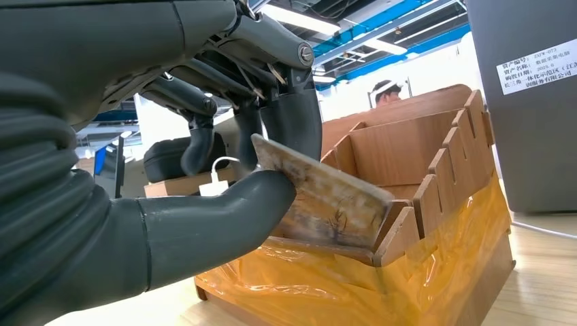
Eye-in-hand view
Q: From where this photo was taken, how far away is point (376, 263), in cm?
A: Approximately 10.2 centimetres.
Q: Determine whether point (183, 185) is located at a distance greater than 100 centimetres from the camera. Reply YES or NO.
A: NO.
